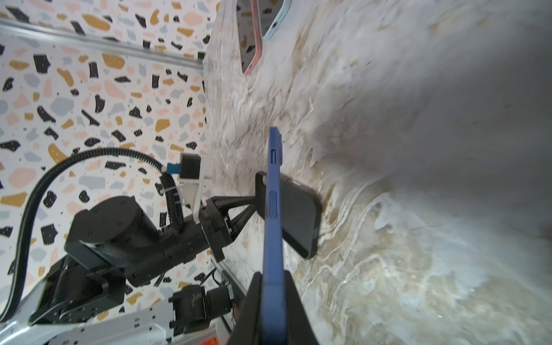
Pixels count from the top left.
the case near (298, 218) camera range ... 25.1 cm
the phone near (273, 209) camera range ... 9.2 cm
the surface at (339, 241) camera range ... 19.4 cm
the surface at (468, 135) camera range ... 11.0 cm
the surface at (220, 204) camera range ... 30.0 cm
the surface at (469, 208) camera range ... 11.0 cm
